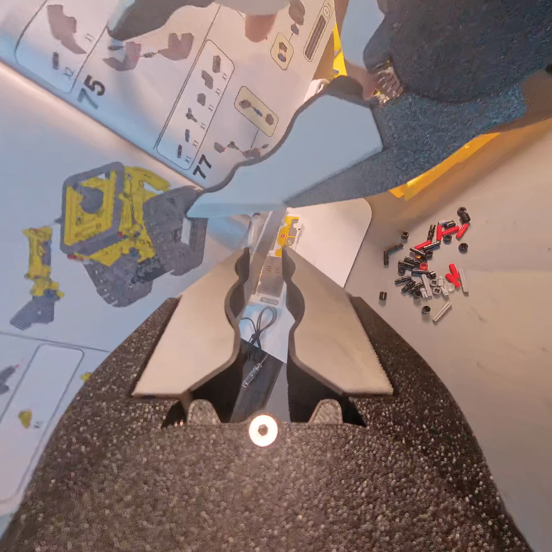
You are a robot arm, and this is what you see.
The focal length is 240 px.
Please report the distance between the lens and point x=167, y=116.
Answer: Around 12.3 centimetres.
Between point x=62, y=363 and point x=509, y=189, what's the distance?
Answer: Around 38.7 centimetres.
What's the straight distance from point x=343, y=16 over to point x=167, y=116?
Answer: Around 9.2 centimetres.
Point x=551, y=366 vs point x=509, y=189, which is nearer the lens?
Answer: Point x=551, y=366.
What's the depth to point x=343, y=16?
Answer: Around 10.6 centimetres.
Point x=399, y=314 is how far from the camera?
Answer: Around 26.6 centimetres.
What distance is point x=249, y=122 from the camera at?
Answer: Around 14.9 centimetres.
